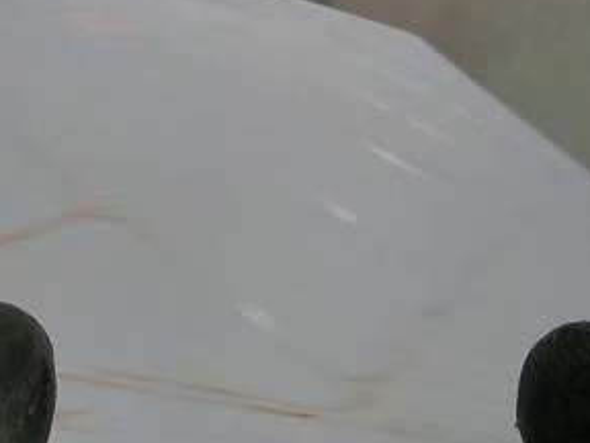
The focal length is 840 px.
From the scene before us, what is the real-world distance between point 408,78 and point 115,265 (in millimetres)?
556

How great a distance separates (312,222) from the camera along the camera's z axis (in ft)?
1.162

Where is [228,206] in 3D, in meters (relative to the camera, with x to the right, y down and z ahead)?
(-0.027, -0.006, 0.337)

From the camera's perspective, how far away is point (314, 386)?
237 millimetres

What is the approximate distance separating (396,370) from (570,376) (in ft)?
0.563

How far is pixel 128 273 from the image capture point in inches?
10.07

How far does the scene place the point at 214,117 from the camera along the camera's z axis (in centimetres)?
44.1

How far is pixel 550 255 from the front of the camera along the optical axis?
43.0 cm

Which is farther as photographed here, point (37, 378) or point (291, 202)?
point (291, 202)

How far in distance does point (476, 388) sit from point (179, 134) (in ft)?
0.637

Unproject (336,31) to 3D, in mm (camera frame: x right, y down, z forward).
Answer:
(39, -182, 825)

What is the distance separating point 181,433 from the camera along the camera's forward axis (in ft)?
0.637

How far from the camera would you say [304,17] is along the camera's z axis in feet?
2.725

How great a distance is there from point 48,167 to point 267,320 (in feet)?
0.351

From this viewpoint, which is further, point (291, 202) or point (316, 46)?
point (316, 46)

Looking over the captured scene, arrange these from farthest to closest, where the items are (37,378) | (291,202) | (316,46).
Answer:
(316,46) → (291,202) → (37,378)

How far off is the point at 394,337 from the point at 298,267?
4.6cm

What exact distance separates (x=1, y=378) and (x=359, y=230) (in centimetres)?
29.0

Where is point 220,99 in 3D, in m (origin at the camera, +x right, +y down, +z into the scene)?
(-0.043, -0.069, 0.479)

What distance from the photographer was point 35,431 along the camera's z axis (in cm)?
9.2

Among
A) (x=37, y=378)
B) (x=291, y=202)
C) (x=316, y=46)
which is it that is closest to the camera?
(x=37, y=378)

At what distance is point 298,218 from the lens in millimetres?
353
